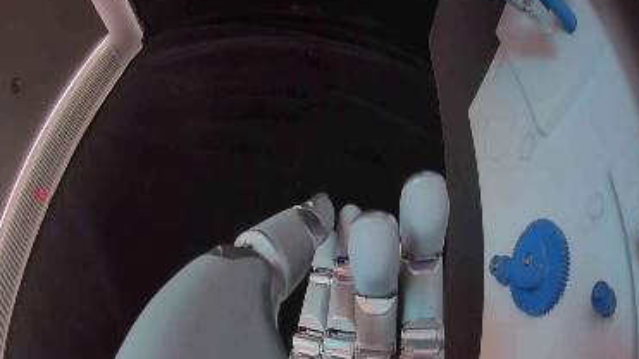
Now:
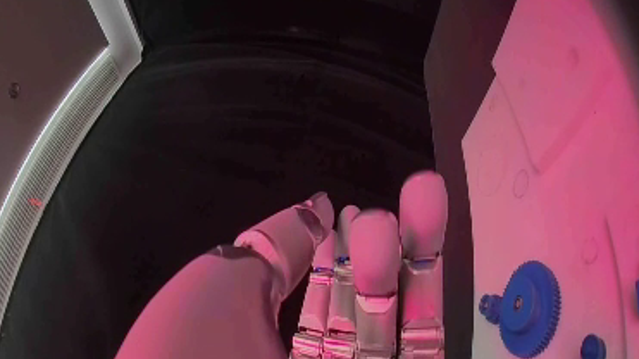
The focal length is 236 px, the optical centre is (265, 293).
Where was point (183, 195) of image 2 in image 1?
[190, 176]
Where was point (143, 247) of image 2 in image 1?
[152, 230]
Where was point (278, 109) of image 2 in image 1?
[282, 87]
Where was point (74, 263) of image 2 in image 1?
[83, 250]
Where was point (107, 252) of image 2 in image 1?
[115, 237]
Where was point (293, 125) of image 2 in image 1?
[298, 102]
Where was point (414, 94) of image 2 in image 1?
[419, 69]
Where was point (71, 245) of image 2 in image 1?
[79, 234]
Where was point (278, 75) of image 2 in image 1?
[281, 53]
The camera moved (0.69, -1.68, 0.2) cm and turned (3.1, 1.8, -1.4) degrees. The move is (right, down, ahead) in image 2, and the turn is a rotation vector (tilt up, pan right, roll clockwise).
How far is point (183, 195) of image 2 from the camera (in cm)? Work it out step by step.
In image 1: (190, 176)
Lens distortion: too large to triangulate
Estimated depth ≈ 68.2 cm
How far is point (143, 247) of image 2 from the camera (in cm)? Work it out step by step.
In image 1: (152, 230)
Lens distortion: too large to triangulate
Estimated depth ≈ 67.7 cm
